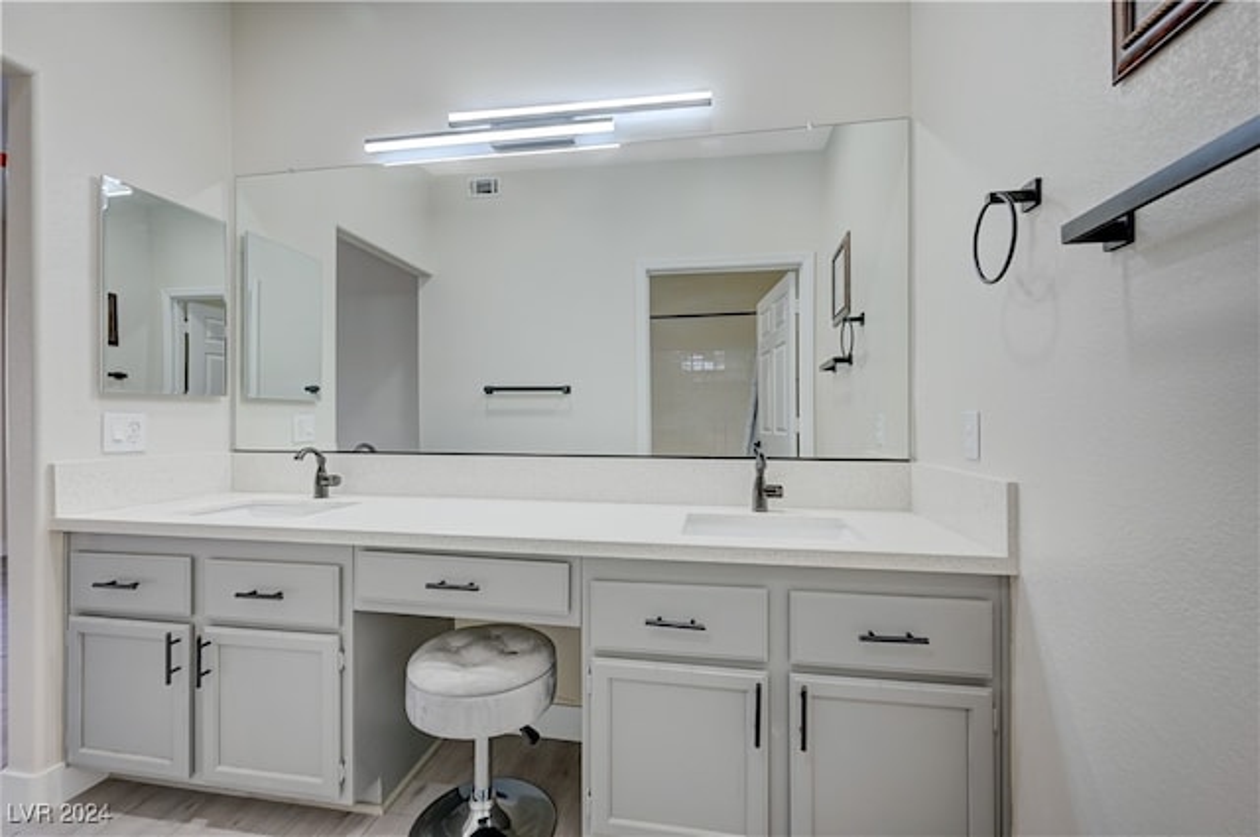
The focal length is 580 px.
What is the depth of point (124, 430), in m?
1.87
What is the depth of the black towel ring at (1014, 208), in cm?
112.6
